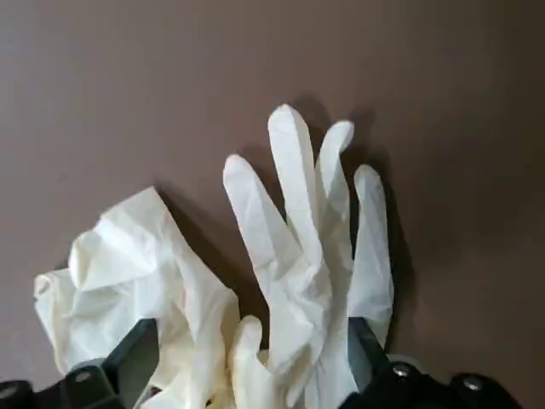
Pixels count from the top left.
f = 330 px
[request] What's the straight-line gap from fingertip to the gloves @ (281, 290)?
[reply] My estimate: 2.4 cm.
